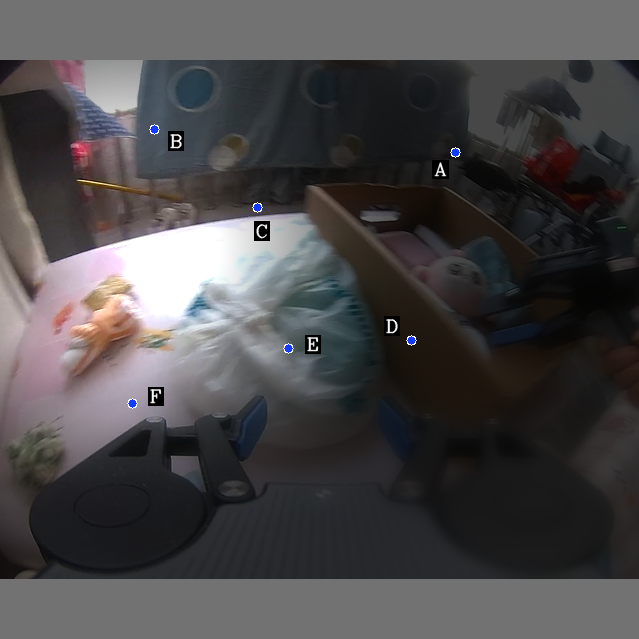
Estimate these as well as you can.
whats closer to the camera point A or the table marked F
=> table marked F
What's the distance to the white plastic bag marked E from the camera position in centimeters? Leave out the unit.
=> 25.7
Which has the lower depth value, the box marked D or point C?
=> box marked D
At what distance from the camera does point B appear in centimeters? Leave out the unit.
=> 92.5
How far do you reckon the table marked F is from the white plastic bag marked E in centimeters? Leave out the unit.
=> 19.7
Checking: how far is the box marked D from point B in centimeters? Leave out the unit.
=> 137.7
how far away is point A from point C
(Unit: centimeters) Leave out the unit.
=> 119.4
